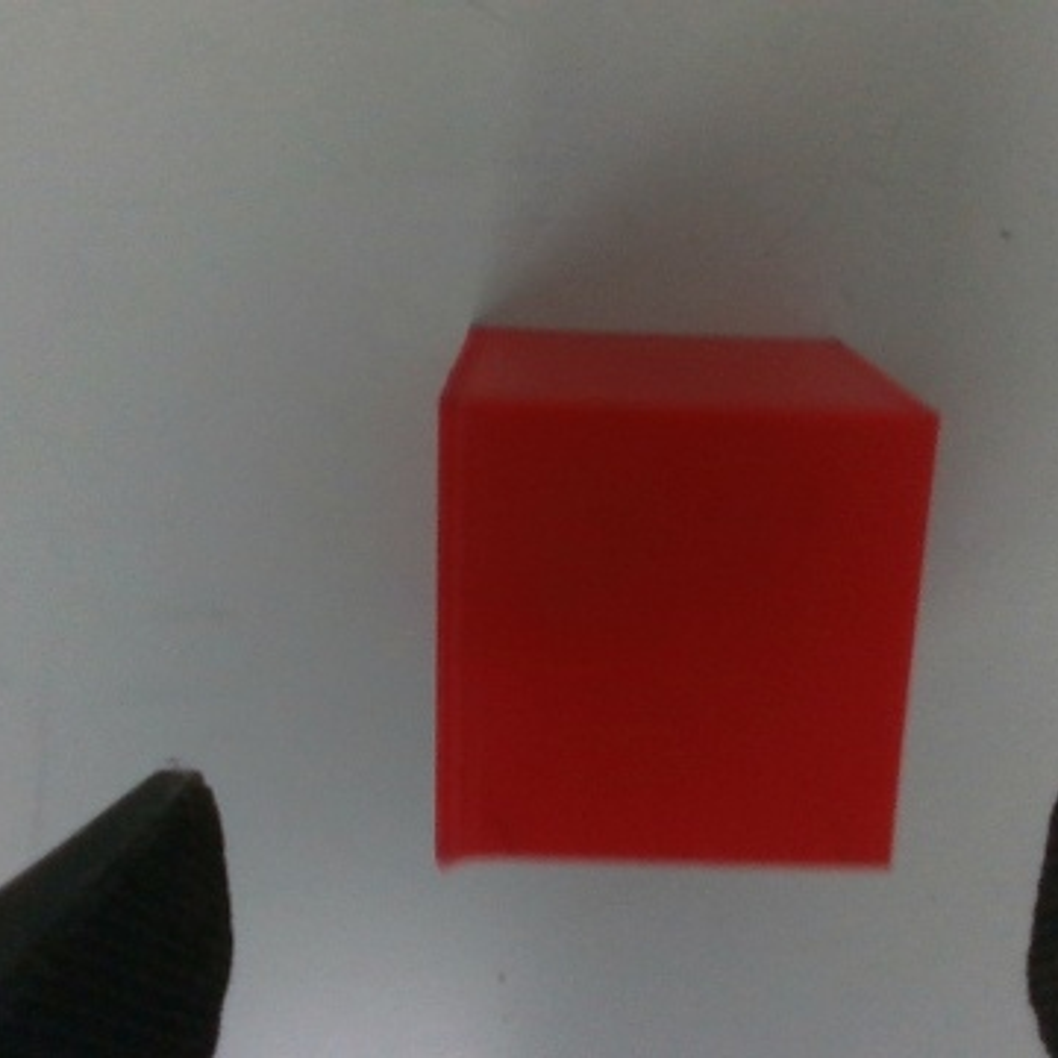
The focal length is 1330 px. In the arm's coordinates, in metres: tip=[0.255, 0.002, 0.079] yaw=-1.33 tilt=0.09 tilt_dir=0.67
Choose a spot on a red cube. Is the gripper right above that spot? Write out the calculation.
Red cube: at (680, 601)
Where the gripper would land: (630, 758)
Offset right in the picture ≈ 0.005 m
Offset up in the picture ≈ 0.018 m
Picture right, in the arm's axes = (cos(yaw), sin(yaw)) = (cos(-1.33), sin(-1.33)) = (0.238, -0.971)
Picture up, in the arm's axes = (-sin(yaw), cos(yaw)) = (0.971, 0.238)
Move = offset right × picture right + offset up × picture up = 0.005 × (0.238, -0.971) + 0.018 × (0.971, 0.238) = (0.019, -0.001) m
Target = tip + move = (0.255, 0.002) + (0.019, -0.001) = (0.274, 0.001) m
Length of the move = √(0.019² + (-0.001)²) = 0.019 m
Lined up (within 0.02 m)? 0.019 < 0.02, so yes
